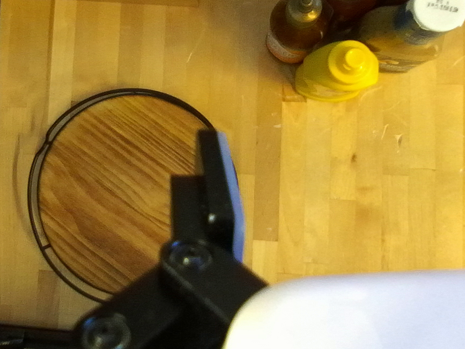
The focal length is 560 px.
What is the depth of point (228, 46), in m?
0.671
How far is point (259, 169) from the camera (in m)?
0.654
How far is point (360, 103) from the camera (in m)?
0.643
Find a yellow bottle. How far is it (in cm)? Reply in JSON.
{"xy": [338, 70], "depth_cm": 51.7}
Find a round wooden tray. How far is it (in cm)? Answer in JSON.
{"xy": [119, 144], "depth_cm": 65.4}
